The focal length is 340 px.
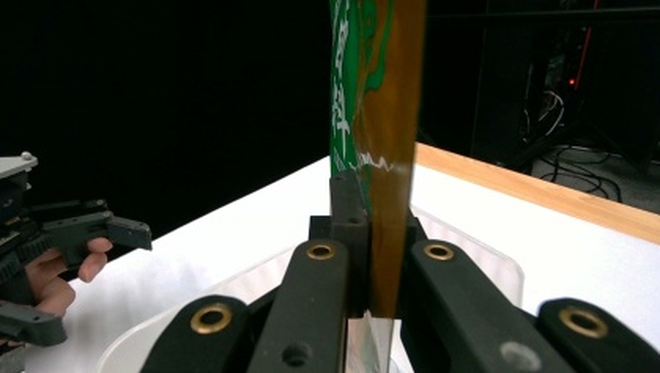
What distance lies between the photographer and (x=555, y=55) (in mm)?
1583

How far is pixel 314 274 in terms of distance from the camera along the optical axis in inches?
2.62

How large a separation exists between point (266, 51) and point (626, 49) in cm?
140.7

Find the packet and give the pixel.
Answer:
[377, 115]

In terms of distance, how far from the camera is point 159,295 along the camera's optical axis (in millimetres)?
364

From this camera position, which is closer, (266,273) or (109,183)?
(266,273)

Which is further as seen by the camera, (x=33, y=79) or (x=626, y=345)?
(x=33, y=79)

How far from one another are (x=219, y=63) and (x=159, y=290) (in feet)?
2.610

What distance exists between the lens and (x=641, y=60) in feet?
4.167

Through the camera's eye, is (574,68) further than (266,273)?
Yes

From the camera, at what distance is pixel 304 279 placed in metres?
0.065

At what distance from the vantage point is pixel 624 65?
4.455 ft

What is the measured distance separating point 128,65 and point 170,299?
74.0 cm

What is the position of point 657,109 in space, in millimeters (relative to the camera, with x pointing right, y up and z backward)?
(1172, 276, -1216)

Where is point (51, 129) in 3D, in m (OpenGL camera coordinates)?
(-0.657, 0.134, -0.801)

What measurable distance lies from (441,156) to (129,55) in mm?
794

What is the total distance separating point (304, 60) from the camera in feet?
3.794

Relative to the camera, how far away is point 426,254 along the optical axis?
73 millimetres
